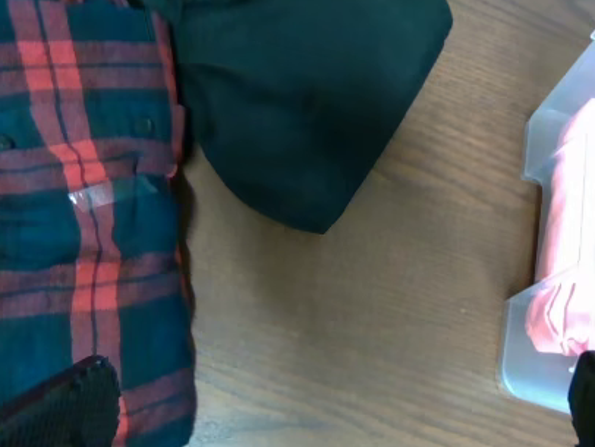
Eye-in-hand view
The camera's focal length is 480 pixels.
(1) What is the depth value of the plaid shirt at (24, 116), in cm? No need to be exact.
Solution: 27 centimeters
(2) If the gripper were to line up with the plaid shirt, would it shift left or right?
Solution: left
